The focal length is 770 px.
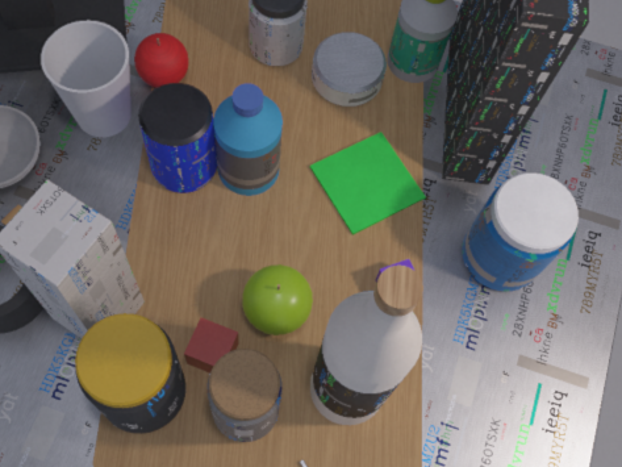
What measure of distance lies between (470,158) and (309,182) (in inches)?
6.95

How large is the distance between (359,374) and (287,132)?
1.262 feet

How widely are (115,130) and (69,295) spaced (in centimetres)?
30.2

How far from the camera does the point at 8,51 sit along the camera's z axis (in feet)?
2.948

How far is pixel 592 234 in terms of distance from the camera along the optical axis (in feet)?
2.841

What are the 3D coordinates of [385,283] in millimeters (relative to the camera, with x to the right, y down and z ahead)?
(49, 33, 501)

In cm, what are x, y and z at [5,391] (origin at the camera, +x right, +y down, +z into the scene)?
(-30.4, 15.7, 74.9)

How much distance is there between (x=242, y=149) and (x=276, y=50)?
0.601 feet

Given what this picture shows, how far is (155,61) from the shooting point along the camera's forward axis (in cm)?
85.6

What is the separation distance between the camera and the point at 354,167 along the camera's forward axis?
87.3cm

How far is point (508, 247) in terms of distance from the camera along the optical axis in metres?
0.743

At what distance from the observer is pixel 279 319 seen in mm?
743

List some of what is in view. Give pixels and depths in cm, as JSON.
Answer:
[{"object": "bottle", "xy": [368, 347], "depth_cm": 56.4}, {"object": "can", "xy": [349, 69], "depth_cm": 89.0}]

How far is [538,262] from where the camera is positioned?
74.9 cm

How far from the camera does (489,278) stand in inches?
31.73
